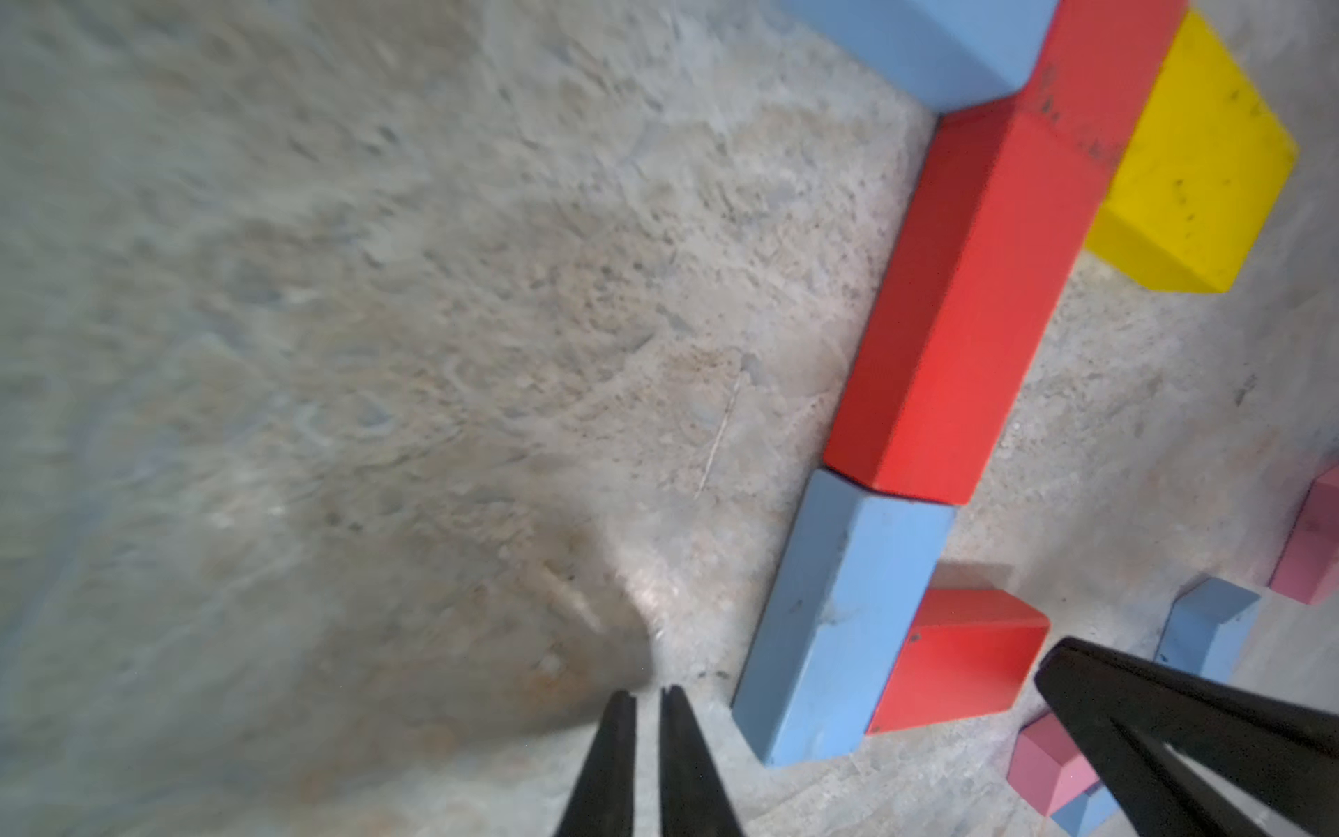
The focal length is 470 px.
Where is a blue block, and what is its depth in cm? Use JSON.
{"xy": [867, 542], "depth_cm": 9.2}
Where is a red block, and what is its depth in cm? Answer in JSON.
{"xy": [1025, 155], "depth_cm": 7.5}
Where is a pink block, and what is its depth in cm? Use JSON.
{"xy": [1053, 774], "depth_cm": 17.6}
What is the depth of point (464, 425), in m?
0.072
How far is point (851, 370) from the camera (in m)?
0.094
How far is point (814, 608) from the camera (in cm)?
9.6
